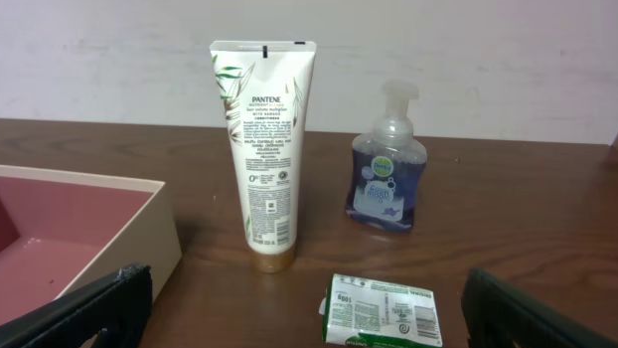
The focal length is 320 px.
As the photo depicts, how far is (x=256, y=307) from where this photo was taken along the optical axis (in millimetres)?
281

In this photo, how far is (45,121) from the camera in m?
0.614

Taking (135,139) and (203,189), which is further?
(135,139)

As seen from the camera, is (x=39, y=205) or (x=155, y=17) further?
(x=155, y=17)

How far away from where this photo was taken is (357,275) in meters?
0.317

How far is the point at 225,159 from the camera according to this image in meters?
0.511

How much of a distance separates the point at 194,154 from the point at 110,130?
200 millimetres

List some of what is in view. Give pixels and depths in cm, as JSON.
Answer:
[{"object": "Pantene tube", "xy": [266, 146], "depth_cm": 25.3}, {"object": "blue soap pump bottle", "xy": [387, 160], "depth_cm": 33.1}]

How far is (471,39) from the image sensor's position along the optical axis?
51.6cm

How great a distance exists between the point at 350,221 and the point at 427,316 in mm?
158

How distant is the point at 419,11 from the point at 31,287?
592 mm

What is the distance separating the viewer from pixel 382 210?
1.190ft

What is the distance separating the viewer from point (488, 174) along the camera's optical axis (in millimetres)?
500

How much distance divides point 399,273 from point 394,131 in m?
0.141

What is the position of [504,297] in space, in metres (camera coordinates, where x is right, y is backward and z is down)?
(0.046, -0.076, 0.029)

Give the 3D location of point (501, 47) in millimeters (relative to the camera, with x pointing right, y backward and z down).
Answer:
(309, -520, -204)

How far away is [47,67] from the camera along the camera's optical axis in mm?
570

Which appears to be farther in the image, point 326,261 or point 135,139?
point 135,139
